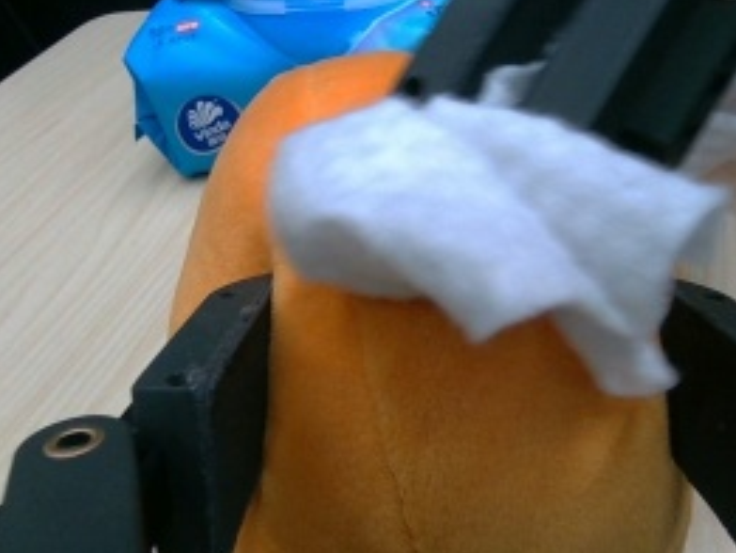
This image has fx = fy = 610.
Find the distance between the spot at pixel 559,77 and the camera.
6.1 centimeters
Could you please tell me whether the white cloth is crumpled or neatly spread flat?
Loosely crumpled
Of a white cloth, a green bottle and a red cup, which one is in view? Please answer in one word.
Cloth
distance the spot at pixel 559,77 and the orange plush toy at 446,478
4.7 centimeters
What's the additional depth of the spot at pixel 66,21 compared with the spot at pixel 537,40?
121.2 centimeters
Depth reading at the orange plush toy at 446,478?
7.2 centimeters
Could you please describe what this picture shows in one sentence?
Black gripper parts surround a soft orange object with a white wipe or cloth against it, while a blue packet sits behind on a light wood-grain table.
